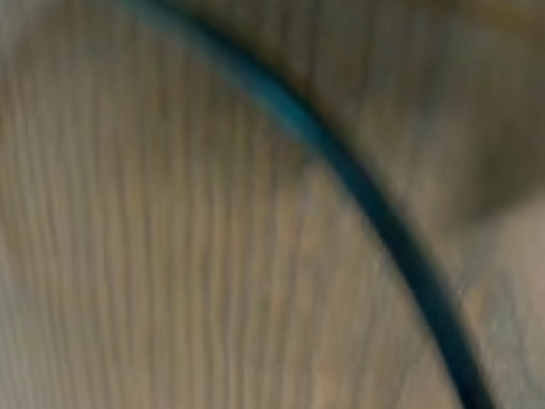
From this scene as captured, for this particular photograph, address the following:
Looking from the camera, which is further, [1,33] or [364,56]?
[1,33]

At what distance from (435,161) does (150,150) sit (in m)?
0.064

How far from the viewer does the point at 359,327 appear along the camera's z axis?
15.8cm

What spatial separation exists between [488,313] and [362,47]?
0.184 feet

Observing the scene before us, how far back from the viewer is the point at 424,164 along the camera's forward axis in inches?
5.29

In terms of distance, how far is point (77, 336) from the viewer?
20.7 centimetres

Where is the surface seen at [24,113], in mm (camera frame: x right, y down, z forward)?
(-54, -20, 179)

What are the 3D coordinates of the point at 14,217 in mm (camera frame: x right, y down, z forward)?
(-63, 4, 197)

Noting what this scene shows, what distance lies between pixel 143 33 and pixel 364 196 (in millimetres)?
54

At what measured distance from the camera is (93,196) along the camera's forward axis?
7.09 inches

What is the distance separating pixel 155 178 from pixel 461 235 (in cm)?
6.9

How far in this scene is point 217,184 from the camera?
16.0cm

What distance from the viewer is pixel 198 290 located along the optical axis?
0.579 ft

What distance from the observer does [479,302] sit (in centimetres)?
14.0

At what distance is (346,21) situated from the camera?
0.428 feet

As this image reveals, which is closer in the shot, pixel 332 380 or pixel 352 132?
pixel 352 132

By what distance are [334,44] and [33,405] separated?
156 mm

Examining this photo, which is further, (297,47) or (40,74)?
(40,74)

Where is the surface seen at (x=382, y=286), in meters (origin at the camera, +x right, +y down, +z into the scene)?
(0.023, 0.017, 0.150)

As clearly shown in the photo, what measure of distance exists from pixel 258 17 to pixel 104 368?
11.2 centimetres

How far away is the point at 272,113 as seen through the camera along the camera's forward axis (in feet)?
0.480
